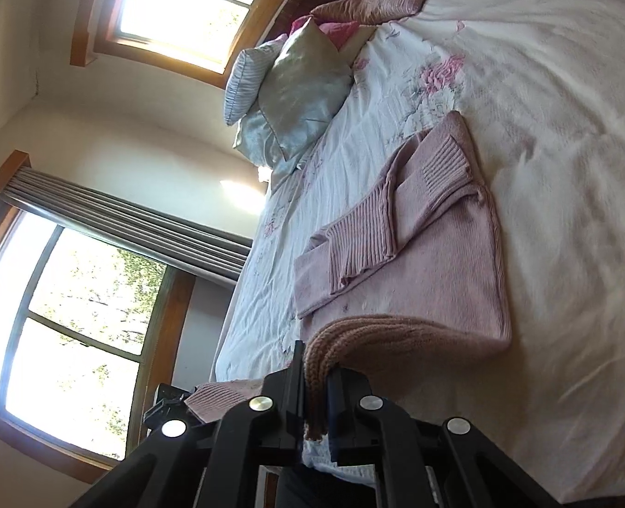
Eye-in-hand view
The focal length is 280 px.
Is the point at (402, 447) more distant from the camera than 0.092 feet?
Yes.
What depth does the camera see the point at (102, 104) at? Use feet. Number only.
5.8
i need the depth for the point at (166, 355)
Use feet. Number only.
4.6
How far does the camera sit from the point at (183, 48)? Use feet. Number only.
5.2
